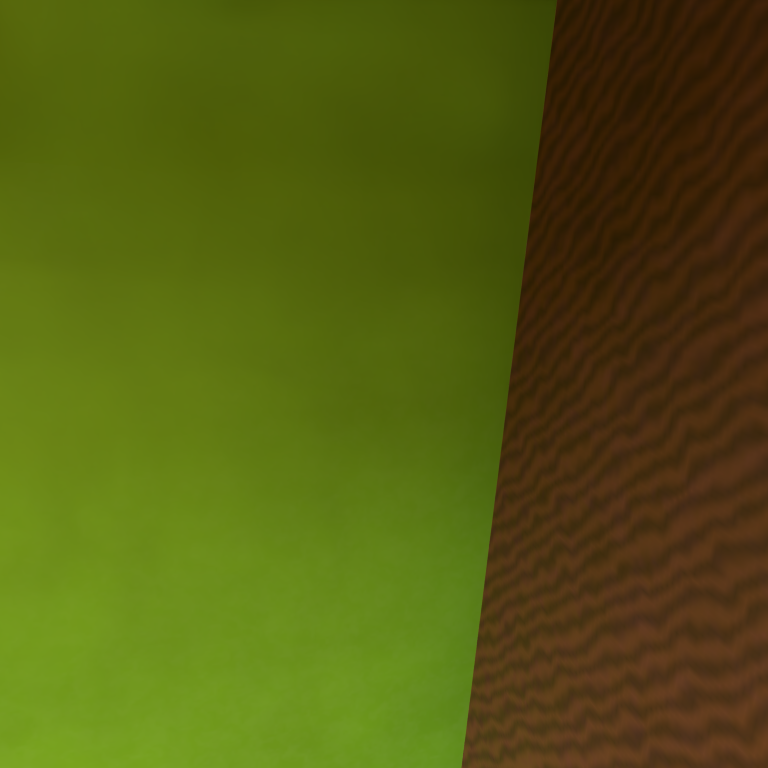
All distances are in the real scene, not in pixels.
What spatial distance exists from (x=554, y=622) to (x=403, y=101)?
0.943m

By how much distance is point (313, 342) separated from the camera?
1.418 meters

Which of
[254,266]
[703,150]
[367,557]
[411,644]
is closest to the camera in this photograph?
[703,150]

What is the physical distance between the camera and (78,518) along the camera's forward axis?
1.383m

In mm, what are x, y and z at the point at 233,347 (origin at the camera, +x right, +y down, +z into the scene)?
(-288, -70, 1375)

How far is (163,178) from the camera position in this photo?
1256mm

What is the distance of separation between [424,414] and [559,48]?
0.775 metres

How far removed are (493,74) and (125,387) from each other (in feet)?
2.998

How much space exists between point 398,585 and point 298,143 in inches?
38.39

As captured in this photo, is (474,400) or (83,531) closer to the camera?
(83,531)

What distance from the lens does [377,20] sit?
4.212ft

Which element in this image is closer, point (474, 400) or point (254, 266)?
point (254, 266)

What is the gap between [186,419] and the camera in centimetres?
138.9

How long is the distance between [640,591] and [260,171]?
938 millimetres

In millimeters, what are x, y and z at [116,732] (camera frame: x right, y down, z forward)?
(-573, 746, 1537)

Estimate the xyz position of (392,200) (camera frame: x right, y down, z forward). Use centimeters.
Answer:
(1.6, -35.3, 138.3)

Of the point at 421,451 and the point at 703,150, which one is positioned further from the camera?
the point at 421,451

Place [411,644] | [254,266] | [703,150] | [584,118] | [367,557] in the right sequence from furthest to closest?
[411,644], [367,557], [254,266], [584,118], [703,150]

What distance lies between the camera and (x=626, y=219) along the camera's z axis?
84.8cm

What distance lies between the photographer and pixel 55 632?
143.5 cm

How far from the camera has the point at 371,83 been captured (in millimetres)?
1311

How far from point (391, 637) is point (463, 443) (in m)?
0.495

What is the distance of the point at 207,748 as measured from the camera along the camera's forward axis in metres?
1.615
